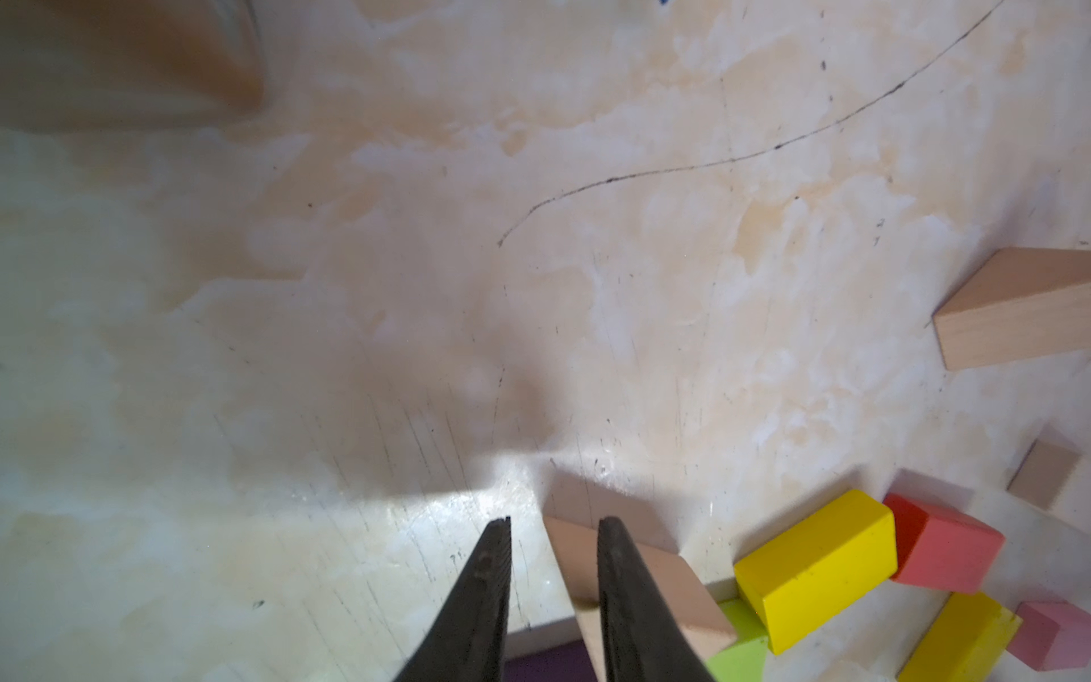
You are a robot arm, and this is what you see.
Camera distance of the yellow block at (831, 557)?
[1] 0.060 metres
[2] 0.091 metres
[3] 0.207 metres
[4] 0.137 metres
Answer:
[4]
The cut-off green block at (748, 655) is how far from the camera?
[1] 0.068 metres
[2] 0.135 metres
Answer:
[2]
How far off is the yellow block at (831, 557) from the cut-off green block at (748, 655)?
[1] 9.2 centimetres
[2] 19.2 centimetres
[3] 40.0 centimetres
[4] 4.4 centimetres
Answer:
[4]
